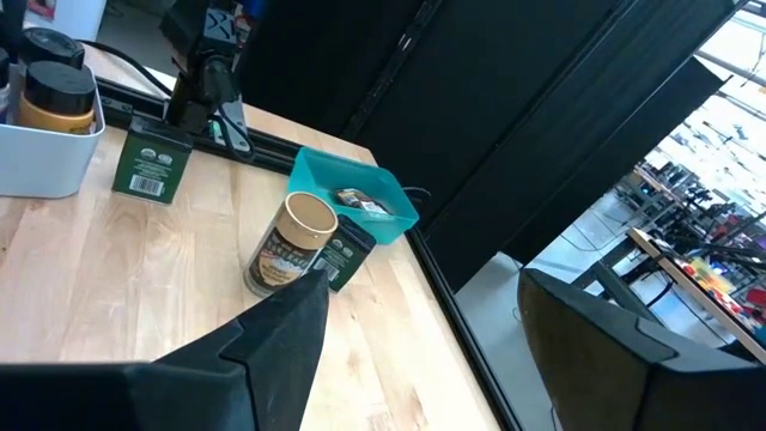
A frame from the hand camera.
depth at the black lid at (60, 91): 30 centimetres
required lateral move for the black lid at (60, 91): left
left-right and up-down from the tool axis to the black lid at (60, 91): 27 centimetres to the left, 4 centimetres up
